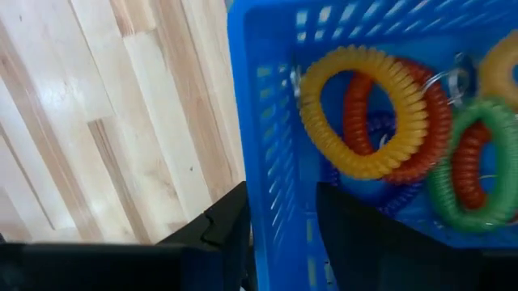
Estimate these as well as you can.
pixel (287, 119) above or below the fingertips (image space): above
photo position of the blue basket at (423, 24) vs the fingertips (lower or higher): higher
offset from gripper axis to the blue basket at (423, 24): 6.1 cm right, 6.6 cm up
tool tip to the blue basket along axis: 3.0 cm
